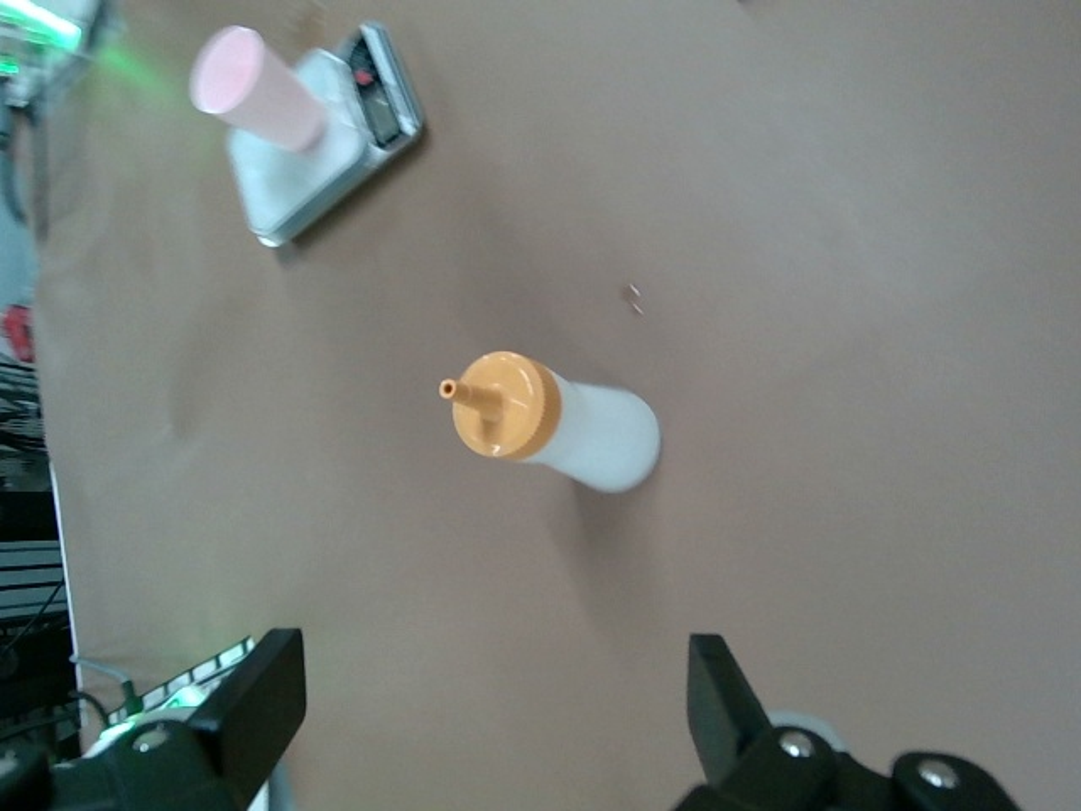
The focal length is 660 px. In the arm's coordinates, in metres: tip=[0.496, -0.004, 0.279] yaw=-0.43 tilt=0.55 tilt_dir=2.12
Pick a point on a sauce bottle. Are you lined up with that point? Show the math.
Sauce bottle: pixel (558, 431)
Going straight down, the gripper lands at: (729, 572)
Offset right in the image ≈ -0.052 m
Offset up in the image ≈ 0.076 m
Image right, in the arm's axes = (cos(yaw), sin(yaw)) = (cos(-0.43), sin(-0.43)) = (0.909, -0.417)
Image up, in the arm's axes = (-sin(yaw), cos(yaw)) = (0.417, 0.909)
Move = offset right * image right + offset up * image up = -0.052 * (0.909, -0.417) + 0.076 * (0.417, 0.909) = (-0.016, 0.091) m
Goal = tip + move = (0.496, -0.004) + (-0.016, 0.091) = (0.480, 0.087) m
Length of the move = sqrt((-0.016)^2 + 0.091^2) = 0.092 m
Lined up (within 0.02 m)? 0.092 >= 0.02, so no
